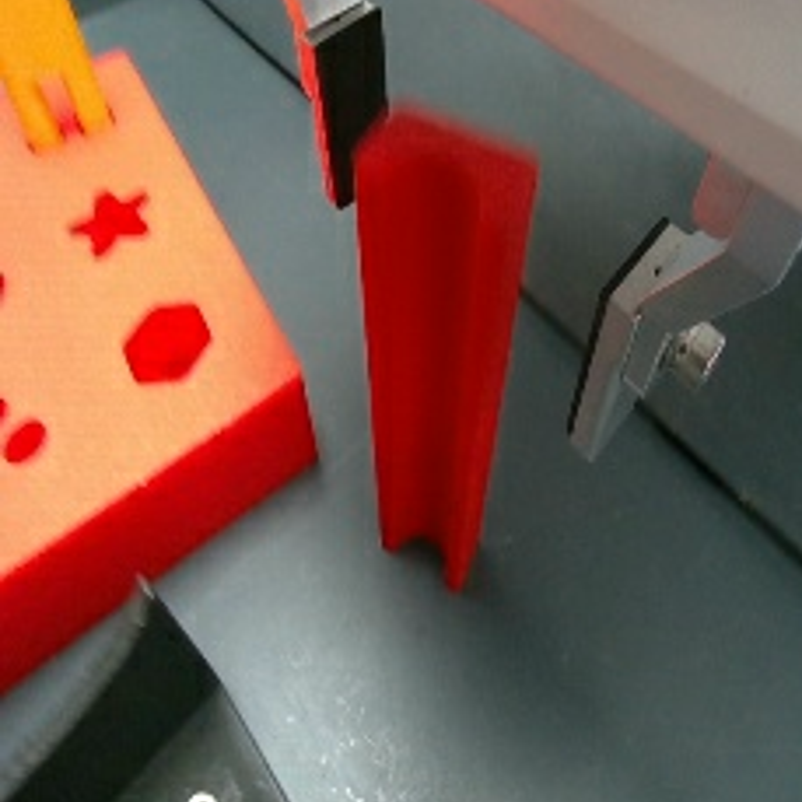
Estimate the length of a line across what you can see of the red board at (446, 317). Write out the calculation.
Real size ≈ 14.8 cm
Endpoints: (446, 124), (446, 579)
Size in pixels = 579 - 124 = 455 px
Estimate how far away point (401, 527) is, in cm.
23.4
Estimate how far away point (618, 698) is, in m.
0.218
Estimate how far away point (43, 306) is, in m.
0.234
